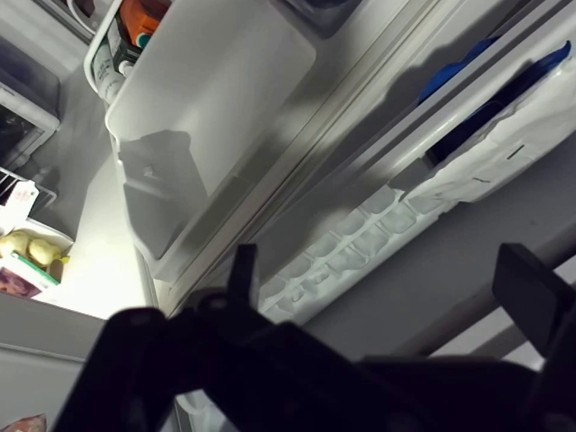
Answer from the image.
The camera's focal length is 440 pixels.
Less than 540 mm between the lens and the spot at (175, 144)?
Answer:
no
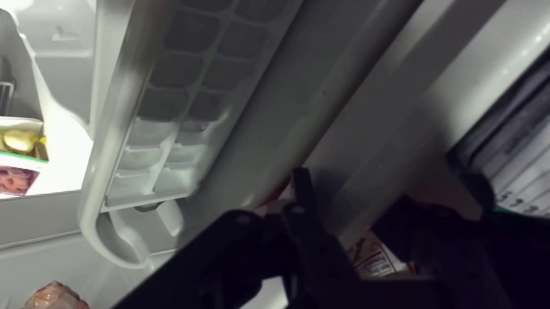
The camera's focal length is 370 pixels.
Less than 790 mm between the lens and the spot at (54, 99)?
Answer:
yes
